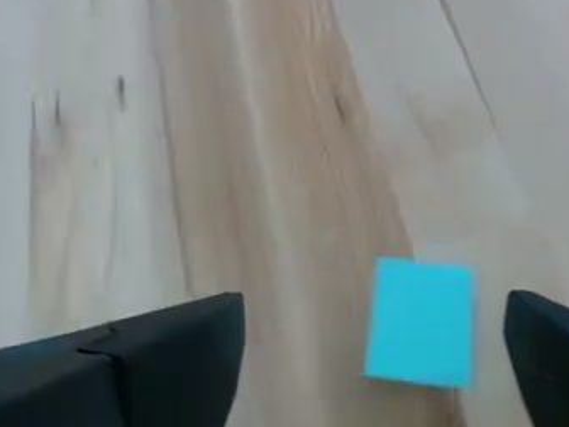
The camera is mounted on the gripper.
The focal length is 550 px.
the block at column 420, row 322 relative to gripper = Right 18 millimetres, down 26 millimetres, forward 42 millimetres
